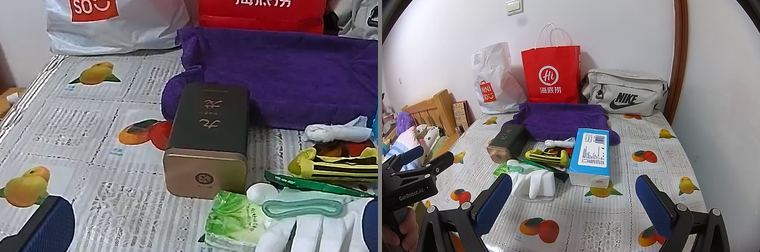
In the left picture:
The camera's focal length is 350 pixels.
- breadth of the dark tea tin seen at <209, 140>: 3.1in
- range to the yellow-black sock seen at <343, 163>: 13.0in
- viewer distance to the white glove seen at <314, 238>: 10.0in
